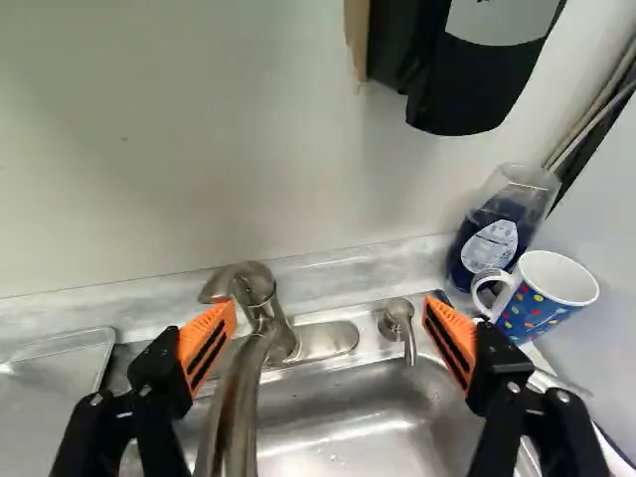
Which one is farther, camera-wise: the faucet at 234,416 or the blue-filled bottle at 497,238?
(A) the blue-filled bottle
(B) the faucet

A

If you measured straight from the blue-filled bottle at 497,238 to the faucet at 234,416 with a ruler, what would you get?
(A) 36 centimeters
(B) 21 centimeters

A

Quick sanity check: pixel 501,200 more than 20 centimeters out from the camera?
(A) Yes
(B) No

A

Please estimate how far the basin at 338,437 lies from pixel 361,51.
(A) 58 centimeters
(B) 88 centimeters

A

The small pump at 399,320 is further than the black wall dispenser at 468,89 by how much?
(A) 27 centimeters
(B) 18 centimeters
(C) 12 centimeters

B

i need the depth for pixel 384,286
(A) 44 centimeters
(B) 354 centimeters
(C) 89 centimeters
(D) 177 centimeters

A

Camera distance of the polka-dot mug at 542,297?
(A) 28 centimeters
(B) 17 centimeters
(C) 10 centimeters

A

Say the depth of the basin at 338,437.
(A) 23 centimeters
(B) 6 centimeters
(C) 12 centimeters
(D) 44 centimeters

D

